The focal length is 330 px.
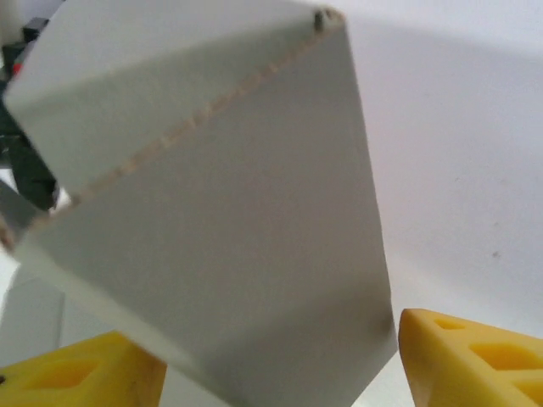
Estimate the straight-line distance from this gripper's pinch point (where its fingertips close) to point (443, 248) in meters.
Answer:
0.166

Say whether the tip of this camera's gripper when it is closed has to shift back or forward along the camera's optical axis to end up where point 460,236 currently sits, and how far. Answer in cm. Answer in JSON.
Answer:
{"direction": "forward", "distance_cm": 12.2}

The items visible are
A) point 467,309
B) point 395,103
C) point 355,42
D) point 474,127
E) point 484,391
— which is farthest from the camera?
point 355,42

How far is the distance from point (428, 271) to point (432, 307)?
2.2 centimetres

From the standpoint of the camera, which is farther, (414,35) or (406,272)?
(414,35)

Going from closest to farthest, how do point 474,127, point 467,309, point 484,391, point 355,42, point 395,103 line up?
point 484,391
point 467,309
point 474,127
point 395,103
point 355,42

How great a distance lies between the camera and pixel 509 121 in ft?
0.756

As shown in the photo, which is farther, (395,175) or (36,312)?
(36,312)

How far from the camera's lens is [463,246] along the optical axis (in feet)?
0.701

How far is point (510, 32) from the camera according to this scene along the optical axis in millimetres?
253

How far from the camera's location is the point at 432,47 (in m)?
0.271

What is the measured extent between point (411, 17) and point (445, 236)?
19.8 cm

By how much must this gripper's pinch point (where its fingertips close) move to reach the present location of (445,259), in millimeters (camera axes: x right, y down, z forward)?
(111, 1, 121)

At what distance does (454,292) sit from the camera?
0.206 meters

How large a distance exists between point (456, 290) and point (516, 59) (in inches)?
7.02

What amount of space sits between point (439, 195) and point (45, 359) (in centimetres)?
23.2

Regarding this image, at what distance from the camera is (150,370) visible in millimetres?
84

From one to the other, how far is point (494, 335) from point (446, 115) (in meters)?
0.215

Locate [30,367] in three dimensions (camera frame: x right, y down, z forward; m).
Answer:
(-0.050, 0.034, 0.068)

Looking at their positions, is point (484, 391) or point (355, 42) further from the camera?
point (355, 42)

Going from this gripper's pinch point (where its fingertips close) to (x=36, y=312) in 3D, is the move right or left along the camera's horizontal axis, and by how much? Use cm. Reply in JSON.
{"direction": "left", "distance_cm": 22.8}

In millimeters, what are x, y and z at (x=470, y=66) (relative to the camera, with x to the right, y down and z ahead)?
(153, -106, 254)

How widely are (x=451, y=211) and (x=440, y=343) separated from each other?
0.176m

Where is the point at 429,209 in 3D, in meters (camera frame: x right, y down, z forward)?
(0.108, 0.004, 0.229)

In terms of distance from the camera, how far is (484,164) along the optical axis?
22.6 centimetres

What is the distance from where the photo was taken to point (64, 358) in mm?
72

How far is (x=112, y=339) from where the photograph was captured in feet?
0.259
